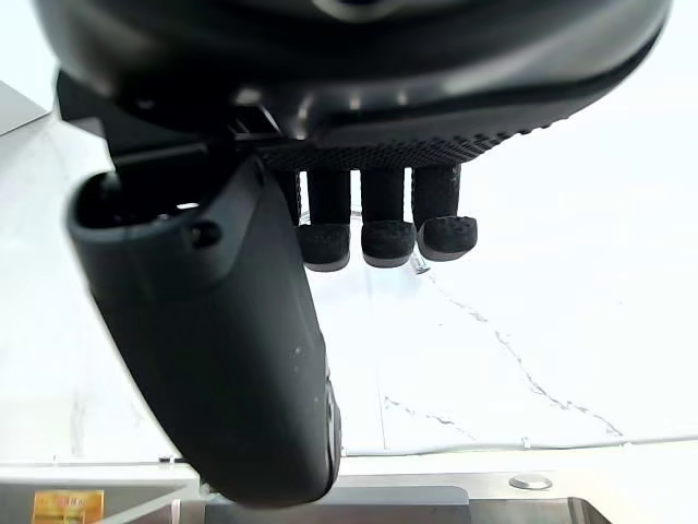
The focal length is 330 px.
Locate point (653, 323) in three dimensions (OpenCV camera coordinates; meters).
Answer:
(0.338, 0.061, 0.375)

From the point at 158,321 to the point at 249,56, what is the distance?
1.50 inches

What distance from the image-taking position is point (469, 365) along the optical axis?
41.0 centimetres

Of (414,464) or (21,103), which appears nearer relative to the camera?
(414,464)

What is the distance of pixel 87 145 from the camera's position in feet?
2.463

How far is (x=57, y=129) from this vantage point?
0.808m

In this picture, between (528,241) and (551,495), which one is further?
(528,241)

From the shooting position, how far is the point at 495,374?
0.400 meters

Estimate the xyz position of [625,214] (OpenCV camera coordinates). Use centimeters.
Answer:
(33.9, -7.0, 41.6)

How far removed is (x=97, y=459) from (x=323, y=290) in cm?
43.8

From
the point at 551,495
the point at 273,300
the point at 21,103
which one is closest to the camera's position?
the point at 273,300

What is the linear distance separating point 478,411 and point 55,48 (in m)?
0.443

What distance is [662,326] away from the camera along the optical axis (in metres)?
0.372

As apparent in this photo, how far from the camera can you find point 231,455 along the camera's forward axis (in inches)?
2.50

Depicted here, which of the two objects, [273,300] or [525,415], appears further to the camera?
[525,415]

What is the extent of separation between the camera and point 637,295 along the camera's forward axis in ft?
1.271

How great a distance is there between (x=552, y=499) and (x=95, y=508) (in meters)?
0.451

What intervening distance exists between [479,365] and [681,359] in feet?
0.694

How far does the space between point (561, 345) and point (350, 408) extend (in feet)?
0.882

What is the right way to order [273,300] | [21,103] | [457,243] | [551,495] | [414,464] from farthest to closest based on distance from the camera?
[21,103] → [414,464] → [551,495] → [457,243] → [273,300]

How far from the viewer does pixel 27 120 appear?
0.866 metres

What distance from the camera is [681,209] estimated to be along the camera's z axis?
402 millimetres

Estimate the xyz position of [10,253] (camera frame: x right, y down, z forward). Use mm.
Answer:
(-759, -35, 706)
